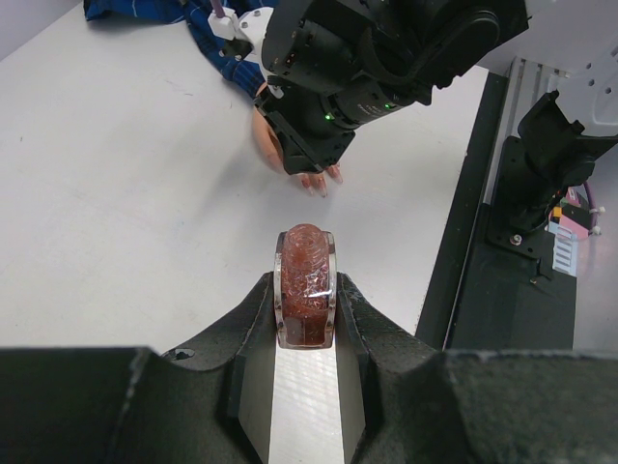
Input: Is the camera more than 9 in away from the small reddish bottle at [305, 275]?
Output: no
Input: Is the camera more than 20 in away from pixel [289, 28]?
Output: no
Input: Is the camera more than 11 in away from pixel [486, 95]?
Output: yes
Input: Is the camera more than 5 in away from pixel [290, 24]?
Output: yes
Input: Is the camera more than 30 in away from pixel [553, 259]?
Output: no
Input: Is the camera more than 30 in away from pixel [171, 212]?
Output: no
